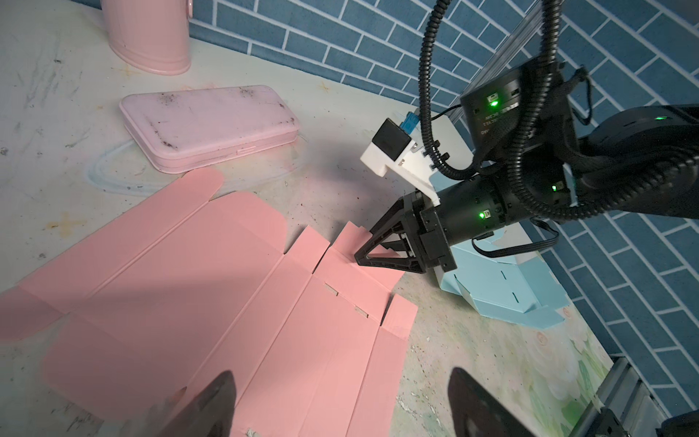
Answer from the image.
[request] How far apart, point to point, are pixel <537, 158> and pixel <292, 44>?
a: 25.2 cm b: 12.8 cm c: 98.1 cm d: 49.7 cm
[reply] d: 49.7 cm
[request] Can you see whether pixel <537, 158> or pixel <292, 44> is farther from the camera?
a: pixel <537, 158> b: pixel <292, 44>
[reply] b: pixel <292, 44>
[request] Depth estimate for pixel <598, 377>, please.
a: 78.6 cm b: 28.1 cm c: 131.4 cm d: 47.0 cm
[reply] d: 47.0 cm
